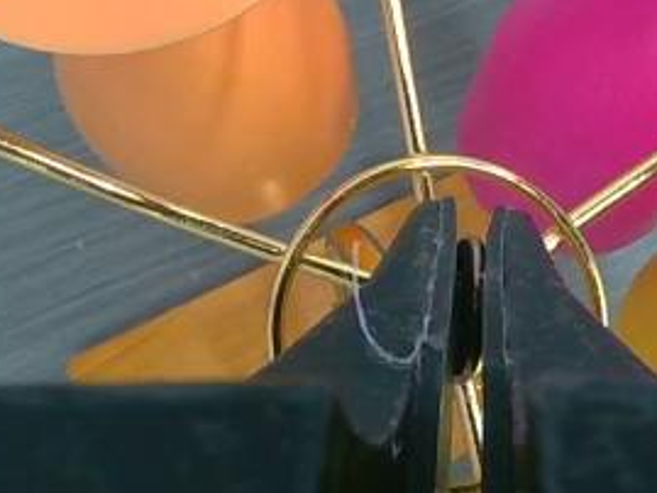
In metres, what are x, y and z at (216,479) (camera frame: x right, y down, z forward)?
(-0.004, 0.008, 0.035)

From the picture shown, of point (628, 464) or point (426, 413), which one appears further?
point (426, 413)

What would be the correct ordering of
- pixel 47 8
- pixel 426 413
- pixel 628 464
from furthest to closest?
pixel 47 8
pixel 426 413
pixel 628 464

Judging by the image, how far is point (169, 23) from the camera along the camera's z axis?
0.469 ft

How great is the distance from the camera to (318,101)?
24.8cm

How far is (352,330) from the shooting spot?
0.317 feet

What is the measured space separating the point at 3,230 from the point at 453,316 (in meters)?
0.41

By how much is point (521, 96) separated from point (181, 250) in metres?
0.25

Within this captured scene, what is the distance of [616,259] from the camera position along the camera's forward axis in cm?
48.6

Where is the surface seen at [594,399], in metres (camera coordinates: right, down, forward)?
(0.010, 0.006, 0.035)

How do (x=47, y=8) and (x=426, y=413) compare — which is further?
(x=47, y=8)

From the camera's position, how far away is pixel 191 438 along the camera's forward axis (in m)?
0.04

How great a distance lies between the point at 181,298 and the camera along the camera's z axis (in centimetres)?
47.9

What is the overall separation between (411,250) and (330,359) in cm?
3.6

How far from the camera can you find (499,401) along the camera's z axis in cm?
7.6

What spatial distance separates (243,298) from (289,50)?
0.797 feet

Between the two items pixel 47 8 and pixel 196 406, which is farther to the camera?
pixel 47 8

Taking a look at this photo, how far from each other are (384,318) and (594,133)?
17.4cm

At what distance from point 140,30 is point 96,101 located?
10.1cm

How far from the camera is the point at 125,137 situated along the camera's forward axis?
0.800 ft

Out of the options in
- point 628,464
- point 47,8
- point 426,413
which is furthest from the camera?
point 47,8

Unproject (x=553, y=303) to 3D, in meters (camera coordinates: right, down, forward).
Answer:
(0.024, 0.006, 0.101)

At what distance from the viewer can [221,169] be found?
9.66 inches
